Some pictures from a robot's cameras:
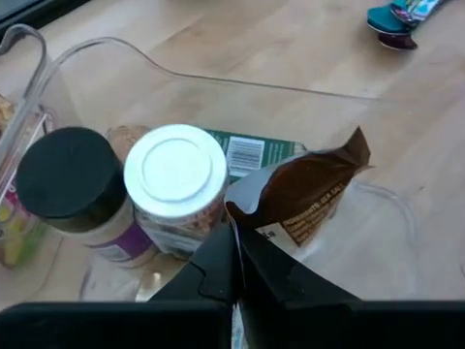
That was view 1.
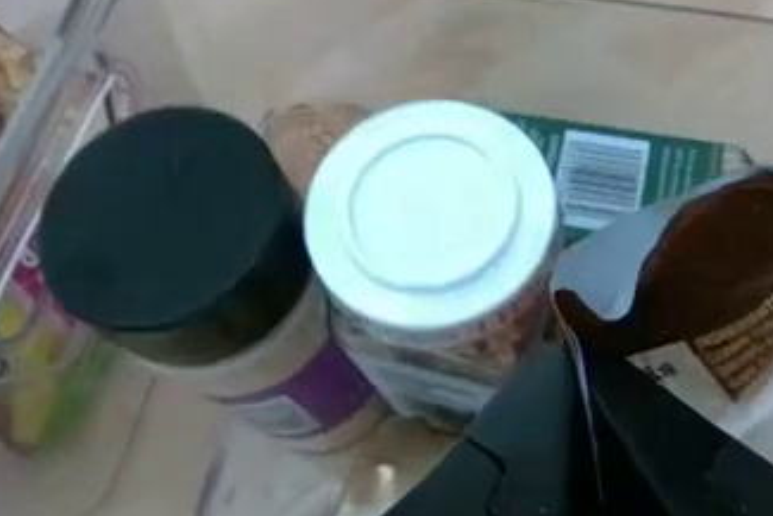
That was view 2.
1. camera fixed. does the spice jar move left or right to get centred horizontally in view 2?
Right.
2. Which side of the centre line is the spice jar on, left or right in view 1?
Left.
